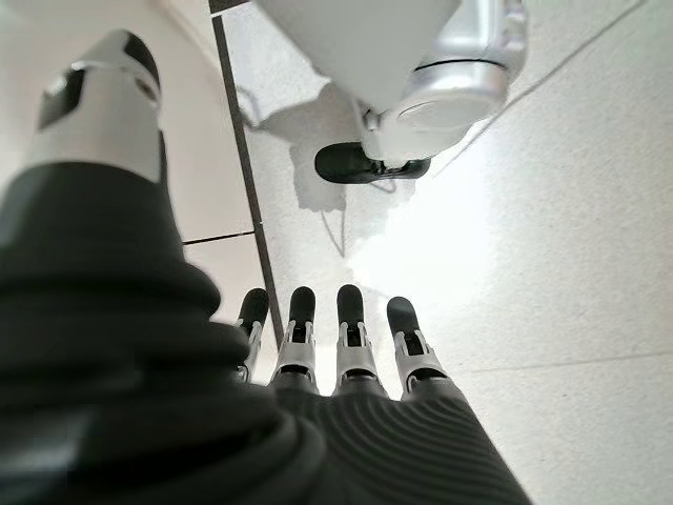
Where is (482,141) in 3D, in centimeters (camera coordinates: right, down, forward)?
(26.1, -14.3, 51.8)

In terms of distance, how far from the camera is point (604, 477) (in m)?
0.51

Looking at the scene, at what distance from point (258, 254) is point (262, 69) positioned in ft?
1.04

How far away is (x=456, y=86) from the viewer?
0.22 meters

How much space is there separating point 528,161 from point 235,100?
478 mm

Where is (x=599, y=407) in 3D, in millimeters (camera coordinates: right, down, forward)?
(432, 263, 508)

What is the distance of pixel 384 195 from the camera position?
1.794ft

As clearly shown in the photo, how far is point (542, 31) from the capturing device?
1.625ft

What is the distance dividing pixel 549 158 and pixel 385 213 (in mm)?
251

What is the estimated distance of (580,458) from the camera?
515 mm

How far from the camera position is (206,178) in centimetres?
42.4

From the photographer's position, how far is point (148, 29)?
0.36 metres

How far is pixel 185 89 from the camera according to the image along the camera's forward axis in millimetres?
413

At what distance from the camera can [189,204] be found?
37.7cm

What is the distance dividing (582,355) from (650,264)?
6.43 inches

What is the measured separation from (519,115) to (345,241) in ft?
1.07

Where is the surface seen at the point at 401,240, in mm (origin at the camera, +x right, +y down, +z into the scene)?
(145, 11, 545)

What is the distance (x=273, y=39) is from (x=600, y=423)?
79.9 centimetres
